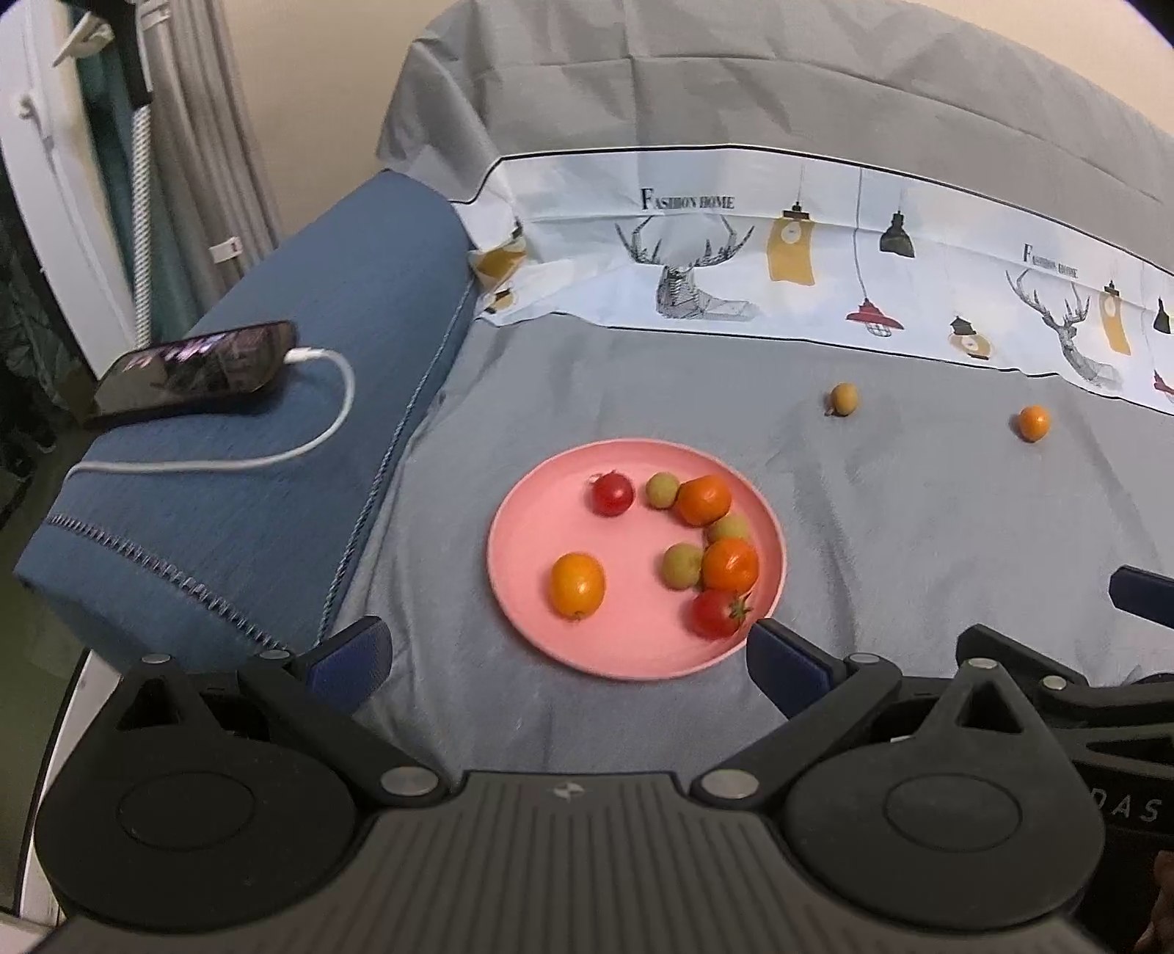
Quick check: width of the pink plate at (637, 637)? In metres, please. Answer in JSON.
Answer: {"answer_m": 0.194}
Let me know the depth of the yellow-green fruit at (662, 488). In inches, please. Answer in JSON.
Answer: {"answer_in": 15.2}
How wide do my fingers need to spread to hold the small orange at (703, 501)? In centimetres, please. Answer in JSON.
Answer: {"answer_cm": 3.9}
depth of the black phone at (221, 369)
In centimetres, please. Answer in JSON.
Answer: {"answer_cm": 27.3}
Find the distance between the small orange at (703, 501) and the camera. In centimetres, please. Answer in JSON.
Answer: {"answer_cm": 36.9}
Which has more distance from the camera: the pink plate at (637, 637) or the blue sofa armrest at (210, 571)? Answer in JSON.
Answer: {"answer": "pink plate"}
